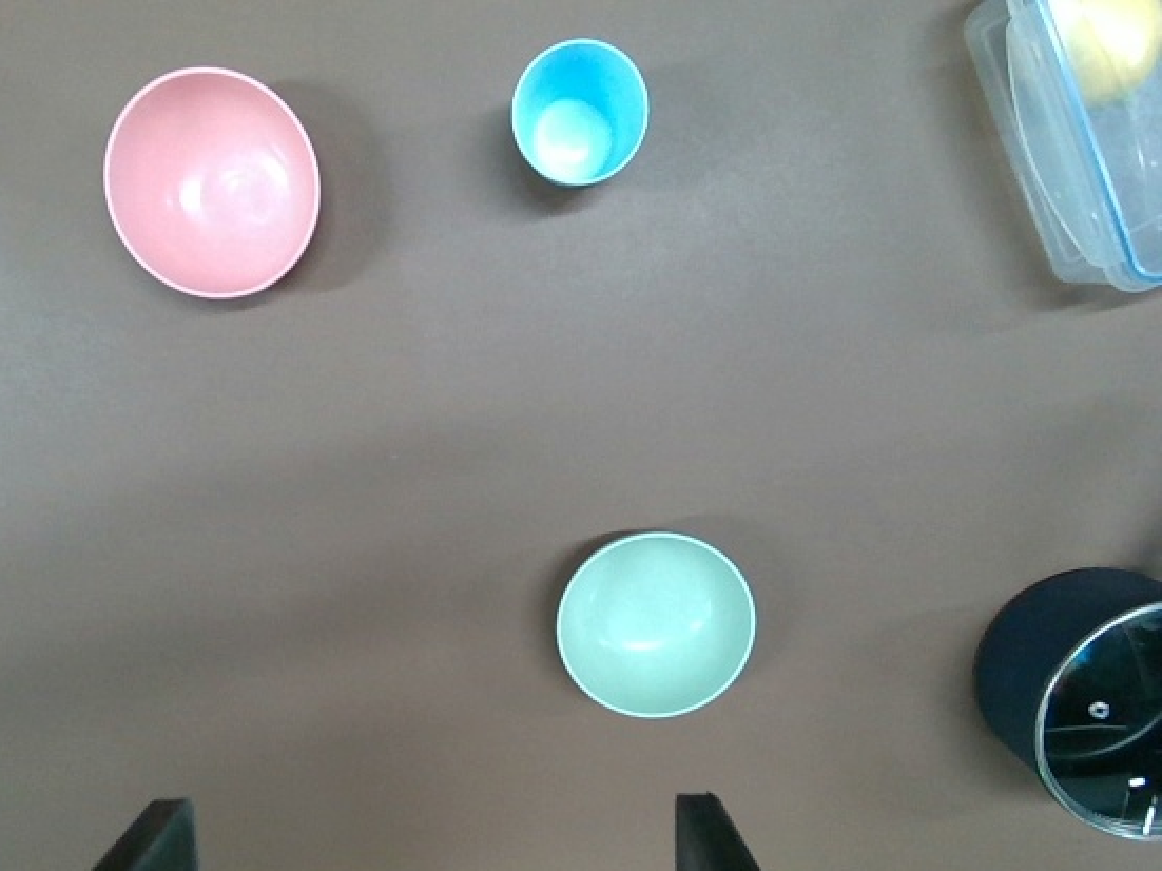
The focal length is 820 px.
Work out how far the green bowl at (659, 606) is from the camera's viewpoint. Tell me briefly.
From where the picture was taken, the green bowl at (659, 606) is about 60.5 cm away.
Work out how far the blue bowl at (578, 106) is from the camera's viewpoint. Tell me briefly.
From where the picture was taken, the blue bowl at (578, 106) is about 51.9 cm away.
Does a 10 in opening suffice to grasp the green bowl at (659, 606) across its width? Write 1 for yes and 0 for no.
1
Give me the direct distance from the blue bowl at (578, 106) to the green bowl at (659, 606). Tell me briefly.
Between the blue bowl at (578, 106) and the green bowl at (659, 606), the distance is 34.7 cm.
